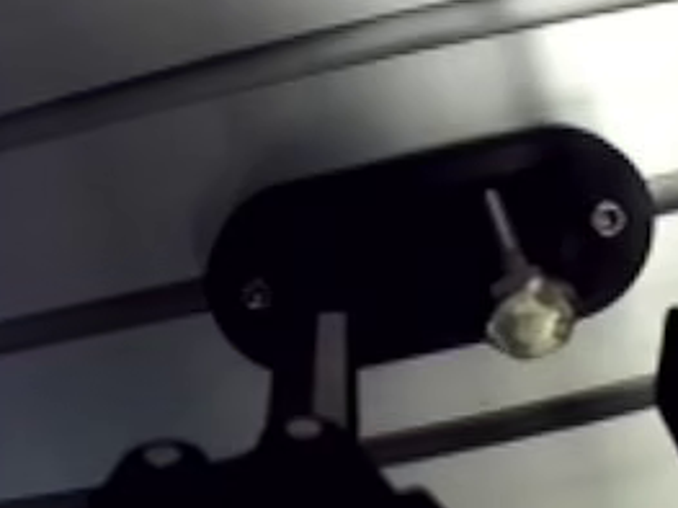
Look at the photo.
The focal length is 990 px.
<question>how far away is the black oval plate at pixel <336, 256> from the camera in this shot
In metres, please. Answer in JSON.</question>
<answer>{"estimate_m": 0.223}</answer>
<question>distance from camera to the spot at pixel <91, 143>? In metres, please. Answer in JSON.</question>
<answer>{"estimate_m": 0.228}</answer>
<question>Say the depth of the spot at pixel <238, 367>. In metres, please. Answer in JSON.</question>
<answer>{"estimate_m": 0.241}</answer>
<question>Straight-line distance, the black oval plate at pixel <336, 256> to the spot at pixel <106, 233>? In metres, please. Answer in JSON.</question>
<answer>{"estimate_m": 0.056}</answer>
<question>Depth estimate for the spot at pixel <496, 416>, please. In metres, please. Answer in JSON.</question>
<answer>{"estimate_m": 0.249}</answer>
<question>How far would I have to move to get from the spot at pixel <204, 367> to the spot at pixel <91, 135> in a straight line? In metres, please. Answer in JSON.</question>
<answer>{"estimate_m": 0.063}</answer>
